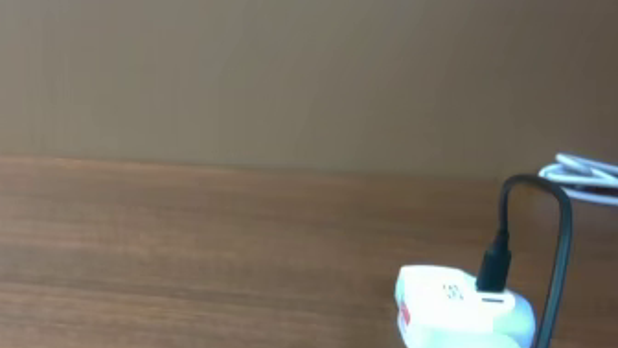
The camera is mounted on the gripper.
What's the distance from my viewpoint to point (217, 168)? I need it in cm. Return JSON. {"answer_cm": 62.7}
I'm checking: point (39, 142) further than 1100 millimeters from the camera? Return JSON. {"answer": false}
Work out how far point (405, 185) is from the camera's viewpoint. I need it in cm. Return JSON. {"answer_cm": 63.9}
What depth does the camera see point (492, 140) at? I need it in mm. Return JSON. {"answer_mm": 650}
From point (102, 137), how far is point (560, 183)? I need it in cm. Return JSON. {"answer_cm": 47.2}
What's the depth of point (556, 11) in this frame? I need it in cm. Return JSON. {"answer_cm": 60.0}
